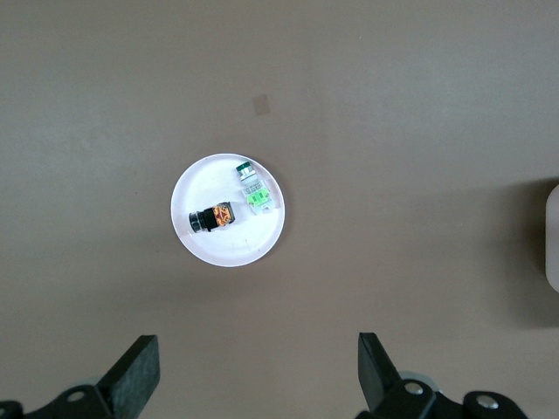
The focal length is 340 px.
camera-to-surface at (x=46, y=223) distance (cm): 57.5
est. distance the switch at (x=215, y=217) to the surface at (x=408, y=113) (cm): 34.5
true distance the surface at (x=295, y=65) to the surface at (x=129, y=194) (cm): 34.2
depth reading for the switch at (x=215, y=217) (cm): 53.6
